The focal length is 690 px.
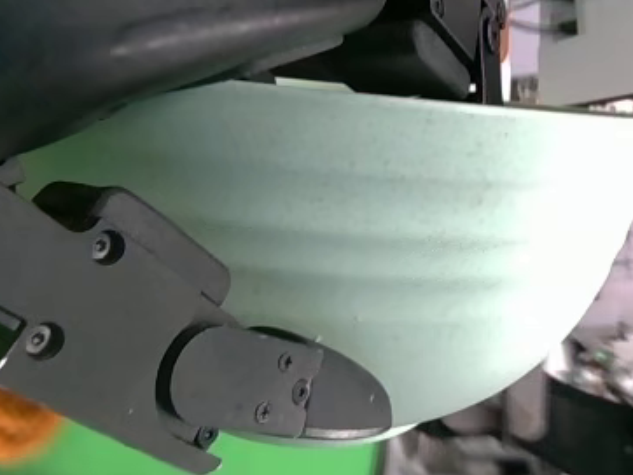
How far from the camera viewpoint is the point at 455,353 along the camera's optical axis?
0.505ft

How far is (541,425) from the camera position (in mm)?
1797

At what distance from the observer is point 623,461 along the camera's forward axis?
187.9 centimetres

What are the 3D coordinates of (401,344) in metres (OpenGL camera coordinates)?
(0.019, -0.023, -0.151)

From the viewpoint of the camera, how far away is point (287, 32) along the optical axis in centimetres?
9.1

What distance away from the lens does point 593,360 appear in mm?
2194

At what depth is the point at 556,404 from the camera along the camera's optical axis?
1.978 meters

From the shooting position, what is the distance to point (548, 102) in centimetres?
118.9

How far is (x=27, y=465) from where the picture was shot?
372mm

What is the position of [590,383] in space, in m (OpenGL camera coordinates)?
(0.895, -0.480, -2.176)

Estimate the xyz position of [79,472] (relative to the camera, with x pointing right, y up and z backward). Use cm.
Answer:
(-13.0, -13.0, -40.3)

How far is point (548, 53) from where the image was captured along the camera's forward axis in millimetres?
1274

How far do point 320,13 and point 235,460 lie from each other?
50.0 cm
